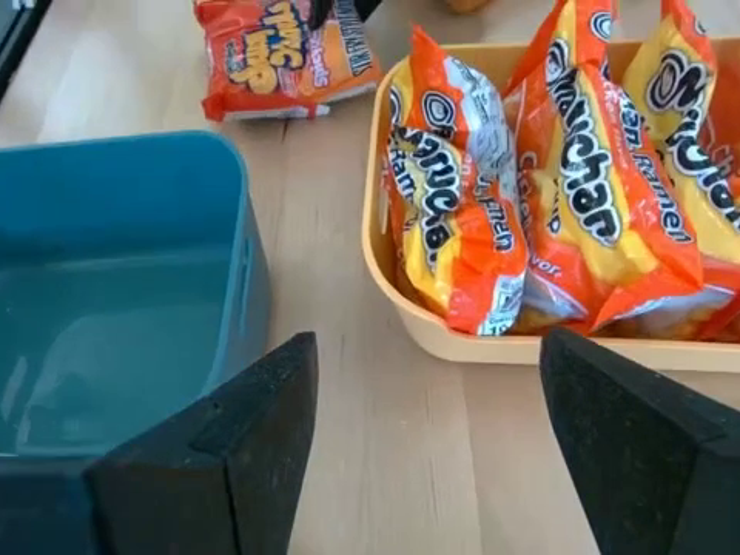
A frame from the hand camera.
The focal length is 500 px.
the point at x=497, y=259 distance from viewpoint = 7in
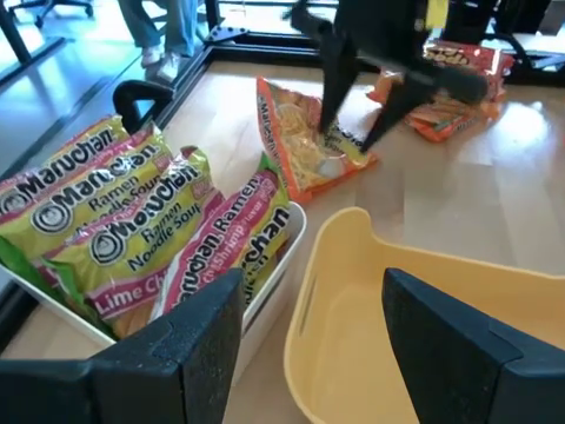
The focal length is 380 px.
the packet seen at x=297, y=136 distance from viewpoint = 15in
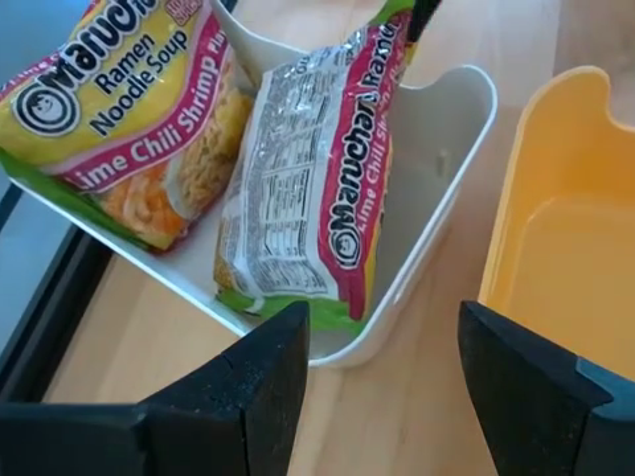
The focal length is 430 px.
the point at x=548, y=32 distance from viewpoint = 11in
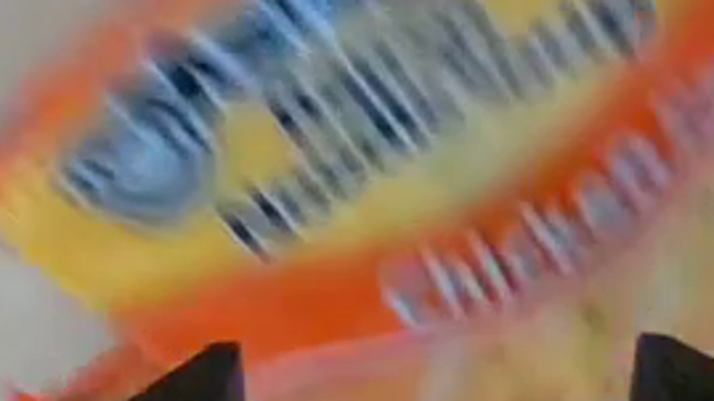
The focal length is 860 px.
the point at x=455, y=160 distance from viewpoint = 5in
